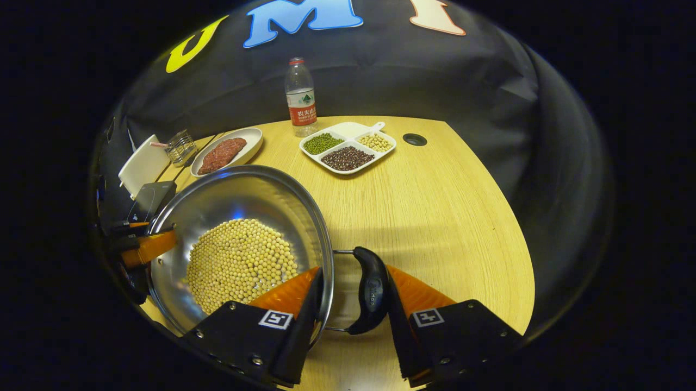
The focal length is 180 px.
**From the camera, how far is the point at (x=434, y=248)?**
18.3 cm

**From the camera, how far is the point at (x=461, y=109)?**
38.1 cm

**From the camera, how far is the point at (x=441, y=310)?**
6.3 cm

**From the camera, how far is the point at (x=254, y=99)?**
40.5 cm

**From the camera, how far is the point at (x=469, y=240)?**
18.2 cm

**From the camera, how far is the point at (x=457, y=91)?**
33.8 cm

